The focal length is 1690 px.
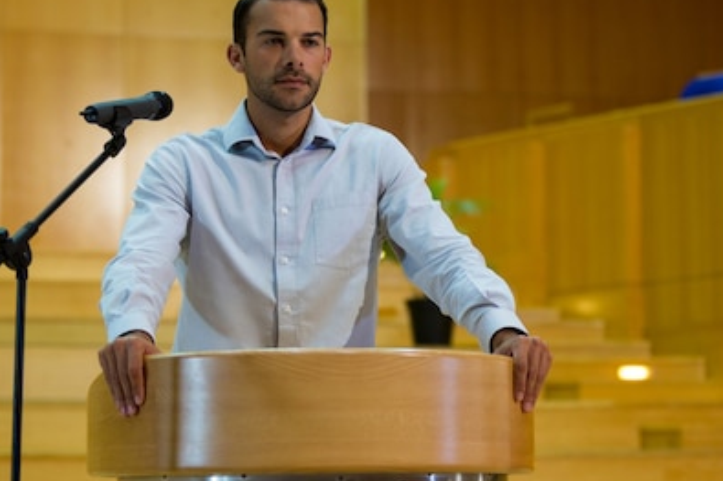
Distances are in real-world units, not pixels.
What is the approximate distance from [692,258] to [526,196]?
1034 millimetres

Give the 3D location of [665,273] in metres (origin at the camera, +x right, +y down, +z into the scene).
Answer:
(1.35, 0.15, 7.48)

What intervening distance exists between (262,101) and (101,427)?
1.81 ft

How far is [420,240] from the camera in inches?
92.6

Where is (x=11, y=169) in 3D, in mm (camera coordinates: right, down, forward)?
(-1541, -315, 7470)

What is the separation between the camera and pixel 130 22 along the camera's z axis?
7.65m

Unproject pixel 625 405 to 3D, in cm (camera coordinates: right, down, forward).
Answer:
(91, 57, 583)

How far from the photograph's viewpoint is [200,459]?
6.09 feet

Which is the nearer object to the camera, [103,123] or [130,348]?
[130,348]

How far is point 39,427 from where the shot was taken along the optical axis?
5.01 meters

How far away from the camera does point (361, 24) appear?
7813mm

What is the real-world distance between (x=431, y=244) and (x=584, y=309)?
18.1 feet

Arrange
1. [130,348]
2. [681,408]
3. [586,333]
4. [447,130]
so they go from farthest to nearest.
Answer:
[447,130] → [586,333] → [681,408] → [130,348]

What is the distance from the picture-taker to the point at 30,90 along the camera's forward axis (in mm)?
7534

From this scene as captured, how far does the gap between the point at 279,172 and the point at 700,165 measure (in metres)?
5.29

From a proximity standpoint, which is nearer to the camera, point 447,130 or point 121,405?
point 121,405

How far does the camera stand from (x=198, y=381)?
1.86 metres

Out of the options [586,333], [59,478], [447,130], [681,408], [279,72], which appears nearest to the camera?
[279,72]

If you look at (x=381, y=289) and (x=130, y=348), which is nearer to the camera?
(x=130, y=348)

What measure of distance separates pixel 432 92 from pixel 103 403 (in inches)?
340

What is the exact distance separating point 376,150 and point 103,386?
0.62 metres

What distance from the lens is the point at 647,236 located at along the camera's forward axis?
24.9ft

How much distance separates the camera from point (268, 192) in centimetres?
236
